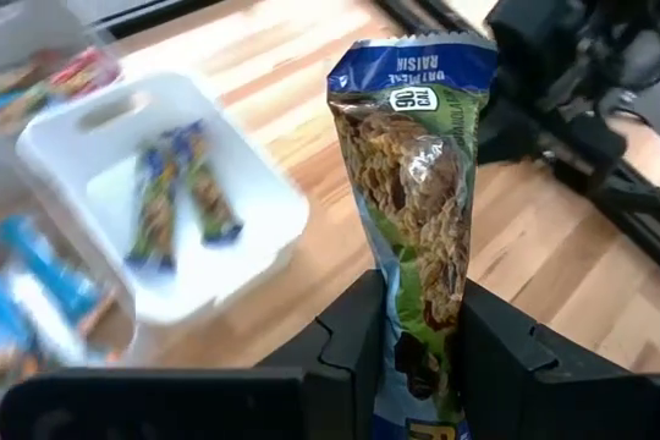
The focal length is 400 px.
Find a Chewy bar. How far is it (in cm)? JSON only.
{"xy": [221, 225], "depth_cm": 37.0}
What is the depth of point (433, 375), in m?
0.085
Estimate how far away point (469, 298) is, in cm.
8.5
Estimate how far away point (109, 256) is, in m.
0.300
